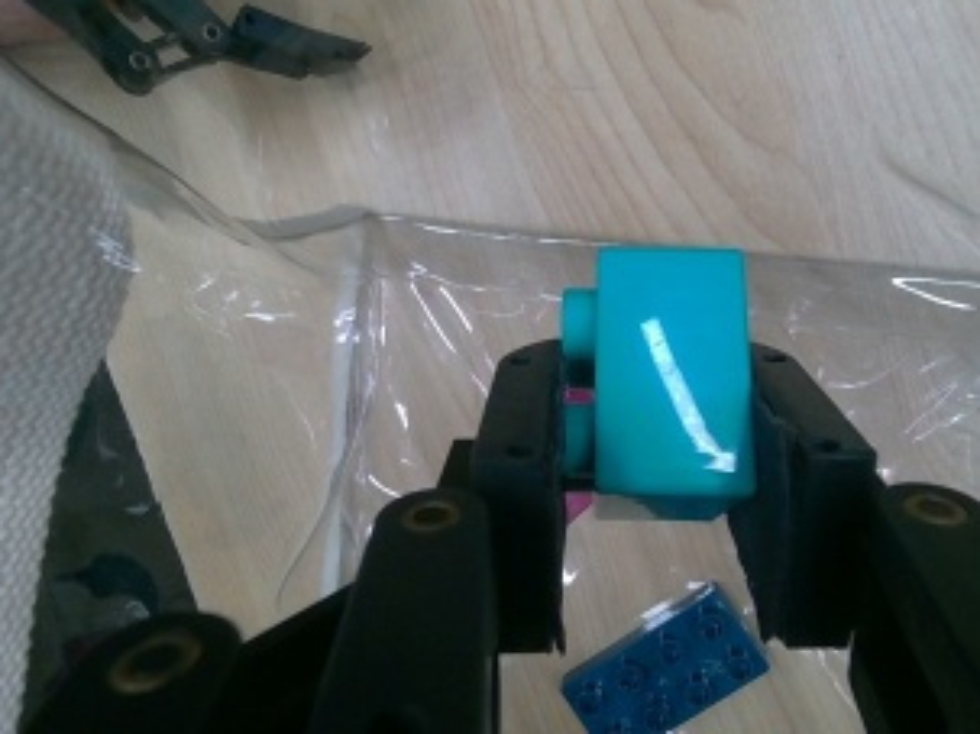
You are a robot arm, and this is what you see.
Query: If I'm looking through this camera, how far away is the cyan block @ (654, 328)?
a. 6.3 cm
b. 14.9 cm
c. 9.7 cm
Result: c
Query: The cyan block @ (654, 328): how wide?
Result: 2.0 cm
